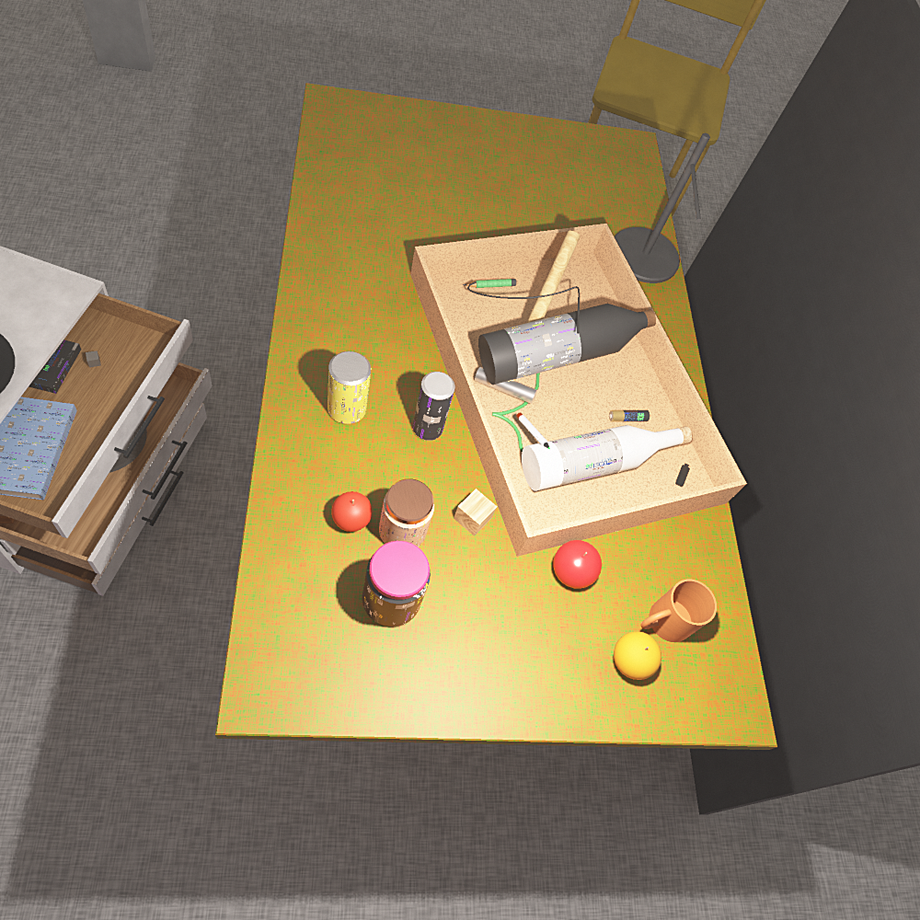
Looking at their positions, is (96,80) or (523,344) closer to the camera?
(523,344)

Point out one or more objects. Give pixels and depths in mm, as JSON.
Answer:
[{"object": "bottle", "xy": [595, 454], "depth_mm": 1285}]

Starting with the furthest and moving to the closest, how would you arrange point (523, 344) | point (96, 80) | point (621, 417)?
1. point (96, 80)
2. point (621, 417)
3. point (523, 344)

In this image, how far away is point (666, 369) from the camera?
144.9cm

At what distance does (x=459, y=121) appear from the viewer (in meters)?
1.756

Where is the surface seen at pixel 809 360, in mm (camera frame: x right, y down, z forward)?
(731, -209, 1643)

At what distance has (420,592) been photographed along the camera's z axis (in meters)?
1.082

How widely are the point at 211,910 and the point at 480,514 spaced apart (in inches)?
45.52

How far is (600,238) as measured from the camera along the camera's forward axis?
5.185 feet

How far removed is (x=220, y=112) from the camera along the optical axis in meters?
2.922

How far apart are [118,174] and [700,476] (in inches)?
90.30

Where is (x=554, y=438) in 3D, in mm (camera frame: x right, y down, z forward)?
(165, -38, 1375)

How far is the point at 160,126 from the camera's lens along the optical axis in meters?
2.835

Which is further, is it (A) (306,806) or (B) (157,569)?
(B) (157,569)

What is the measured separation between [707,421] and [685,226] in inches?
75.95

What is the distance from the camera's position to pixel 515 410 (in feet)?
4.541

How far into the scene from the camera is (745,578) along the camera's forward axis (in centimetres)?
183.0

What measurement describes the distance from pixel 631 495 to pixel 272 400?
63.0 cm
